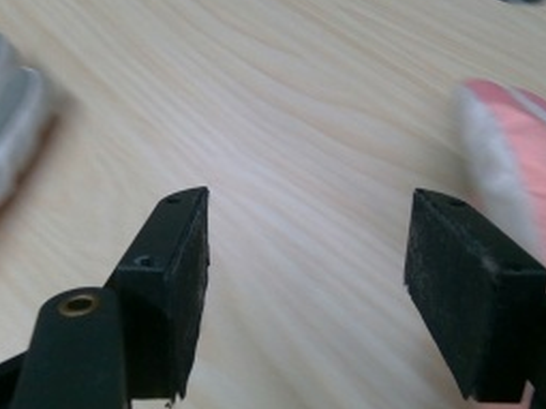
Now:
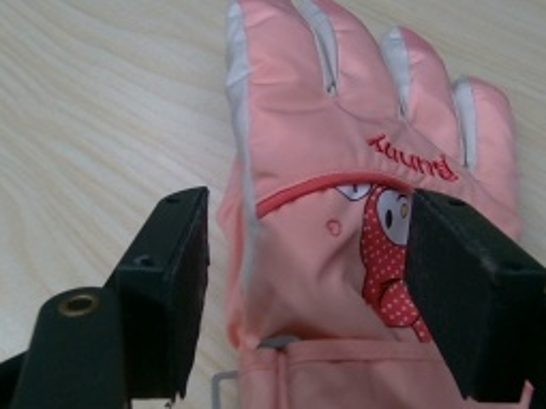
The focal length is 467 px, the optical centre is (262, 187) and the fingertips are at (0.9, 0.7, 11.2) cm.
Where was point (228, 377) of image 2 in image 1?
out of view
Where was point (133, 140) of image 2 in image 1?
[334, 211]
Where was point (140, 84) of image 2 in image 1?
[333, 155]
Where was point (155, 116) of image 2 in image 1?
[352, 189]
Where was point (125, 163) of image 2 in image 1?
[328, 235]
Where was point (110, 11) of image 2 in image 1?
[294, 78]
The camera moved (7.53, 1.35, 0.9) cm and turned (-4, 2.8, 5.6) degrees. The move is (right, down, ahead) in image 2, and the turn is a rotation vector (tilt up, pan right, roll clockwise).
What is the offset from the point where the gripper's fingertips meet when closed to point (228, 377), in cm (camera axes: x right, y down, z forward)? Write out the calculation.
Match in image 1: out of view, so can't triangulate
Estimated depth ≈ 15.3 cm
Right of the camera = (x - centre x) · depth / focal length = (228 - 262) · 15.3 / 467 = -1.1 cm
Down from the camera = (y - centre y) · depth / focal length = (377 - 187) · 15.3 / 467 = 6.2 cm
From the fingertips = (right, down, depth) - fingertips = (-1.1, 6.2, 15.3) - (0.9, 0.7, 11.2) = (-2.0, 5.5, 4.1) cm
Would closing now pinch that exact spot? no
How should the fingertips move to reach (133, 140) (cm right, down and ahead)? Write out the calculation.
Match in image 1: (334, 211)
Lens distortion: small
Without the rotation = (334, 211) rotated by (4, -2.8, -5.6) degrees = (311, 172)
Parallax in x = 311 - 133 = 178 px
Pixels from centre = 311 - 262 = 49 px
Depth = (focal length · move right - pixels from centre · move ahead) / parallax = (467 · 7.53 - 49 · 0.9) / 178 = (3516.51 - 44.1) / 178 = 3472.41 / 178 = 19.5 cm
Right of the camera = (x - centre x) · depth / focal length = (133 - 262) · 19.5 / 467 = -5.4 cm
Down from the camera = (y - centre y) · depth / focal length = (140 - 187) · 19.5 / 467 = -2.0 cm
From the fingertips = (right, down, depth) - fingertips = (-5.4, -2.0, 19.5) - (0.9, 0.7, 11.2) = (-6.3, -2.7, 8.3) cm
Would closing now pinch that exact spot? no
